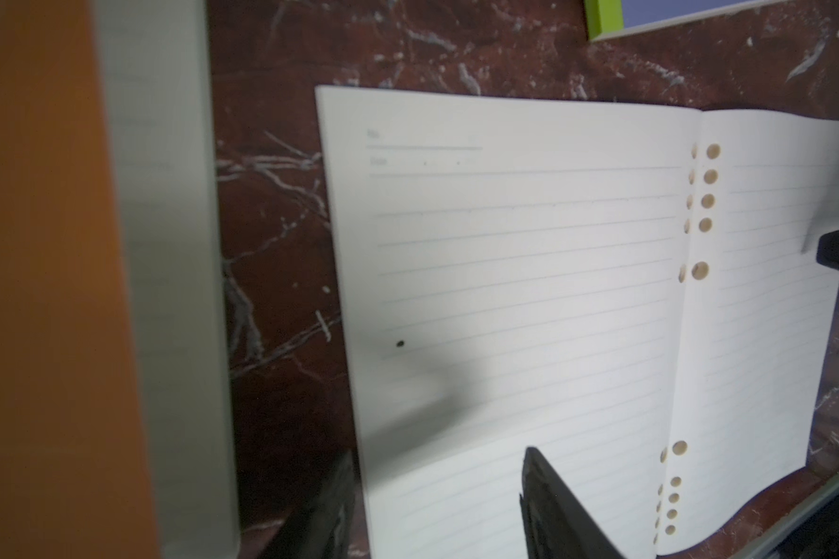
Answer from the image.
1. Work out how far left or right the notebook at column 587, row 289 is from the claw. I need it in centimeters. Answer in a sentence.
That's 5.9 cm to the right.
2. If the end effector travels 8 cm straight along where it's pointed, does it stop short of the notebook at column 587, row 289?
no
